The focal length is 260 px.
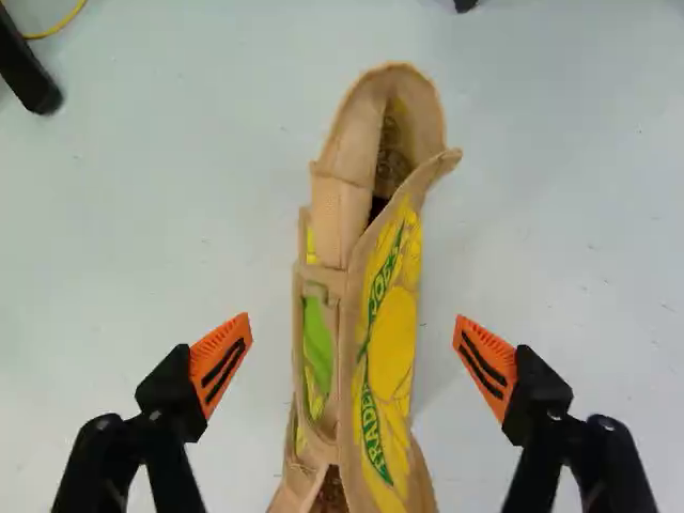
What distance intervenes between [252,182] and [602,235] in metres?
0.692

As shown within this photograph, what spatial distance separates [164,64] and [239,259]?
15.77 inches

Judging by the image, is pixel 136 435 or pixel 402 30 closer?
pixel 136 435

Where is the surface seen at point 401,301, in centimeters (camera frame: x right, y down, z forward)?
(7.6, 5.2, 37.9)

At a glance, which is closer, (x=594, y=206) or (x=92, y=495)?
(x=92, y=495)

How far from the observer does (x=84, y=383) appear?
0.517 meters

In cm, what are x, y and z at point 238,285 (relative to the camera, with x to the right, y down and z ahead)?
(-21.9, 3.7, 50.2)

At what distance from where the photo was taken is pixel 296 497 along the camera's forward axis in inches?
8.73

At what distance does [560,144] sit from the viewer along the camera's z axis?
482 mm

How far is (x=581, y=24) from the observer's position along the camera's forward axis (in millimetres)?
467

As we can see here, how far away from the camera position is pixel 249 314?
505mm

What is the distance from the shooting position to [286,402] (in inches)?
20.13

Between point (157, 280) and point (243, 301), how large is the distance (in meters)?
0.175

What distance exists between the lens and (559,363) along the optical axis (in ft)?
1.659

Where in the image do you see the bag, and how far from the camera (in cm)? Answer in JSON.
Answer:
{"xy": [391, 341], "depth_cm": 37.2}

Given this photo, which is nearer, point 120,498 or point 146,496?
point 120,498

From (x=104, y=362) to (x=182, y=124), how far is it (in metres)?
0.505

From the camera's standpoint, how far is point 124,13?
1.551 feet
